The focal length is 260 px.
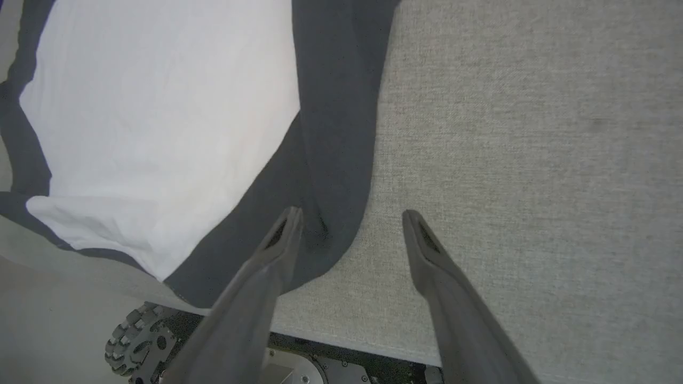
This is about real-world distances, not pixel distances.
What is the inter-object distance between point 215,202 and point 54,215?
0.148 metres

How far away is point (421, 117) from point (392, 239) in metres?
0.061

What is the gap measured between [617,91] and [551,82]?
2.6 centimetres

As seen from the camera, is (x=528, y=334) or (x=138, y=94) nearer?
(x=528, y=334)

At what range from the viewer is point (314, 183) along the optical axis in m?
0.134

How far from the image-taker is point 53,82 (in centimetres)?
22.9

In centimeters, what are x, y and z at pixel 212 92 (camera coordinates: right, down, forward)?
(-7.9, -6.0, 16.2)

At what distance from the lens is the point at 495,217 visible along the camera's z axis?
115 millimetres

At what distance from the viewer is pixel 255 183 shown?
0.494 feet

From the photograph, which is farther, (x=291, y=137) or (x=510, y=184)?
(x=291, y=137)

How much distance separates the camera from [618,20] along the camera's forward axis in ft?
0.338

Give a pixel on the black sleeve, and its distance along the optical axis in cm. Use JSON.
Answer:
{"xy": [335, 133], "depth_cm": 13.1}

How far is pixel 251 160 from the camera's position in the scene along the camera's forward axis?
15.2cm

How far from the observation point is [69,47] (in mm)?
225

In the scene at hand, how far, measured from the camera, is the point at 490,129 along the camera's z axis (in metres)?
0.116

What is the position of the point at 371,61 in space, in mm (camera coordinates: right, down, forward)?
(15, -64, 129)

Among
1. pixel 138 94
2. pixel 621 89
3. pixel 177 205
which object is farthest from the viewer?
pixel 138 94
